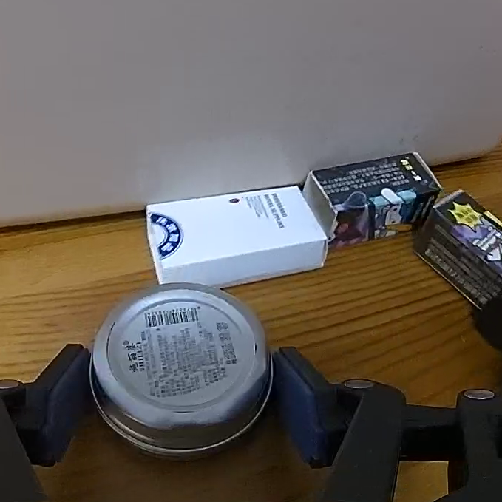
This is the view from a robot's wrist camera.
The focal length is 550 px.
Edge to edge, how wide is the white box at (259, 234)? [cm] Roughly is fine. Reply in plain English.

That'd be about 3cm.

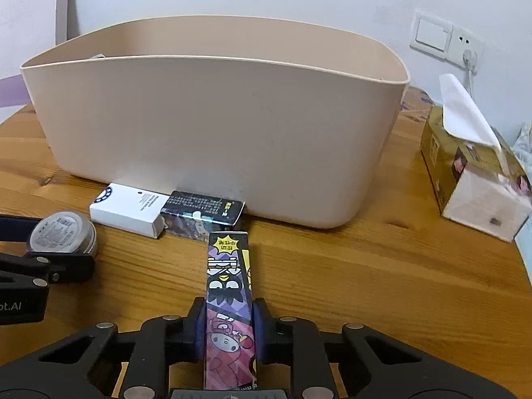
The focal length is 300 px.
Edge to edge, how wide is the dark box at (191, 215)? [cm] Roughly is fine. Reply in plain English.

That'd be about 3cm.

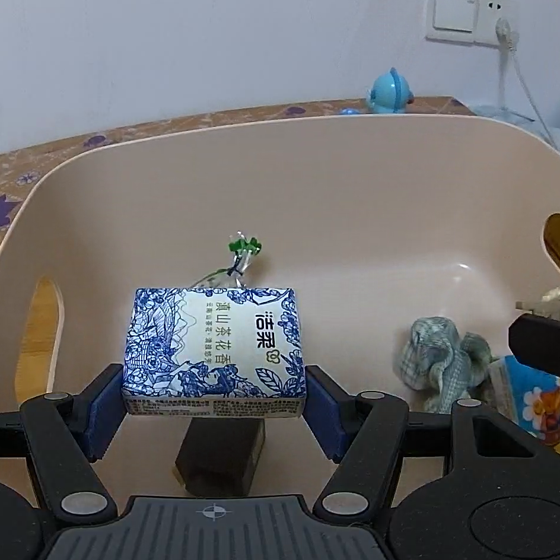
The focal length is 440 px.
Edge to edge, how wide is the blue-and-white tissue pack at (201, 350)? [cm] Roughly is fine. Reply in plain English.

That'd be about 6cm.

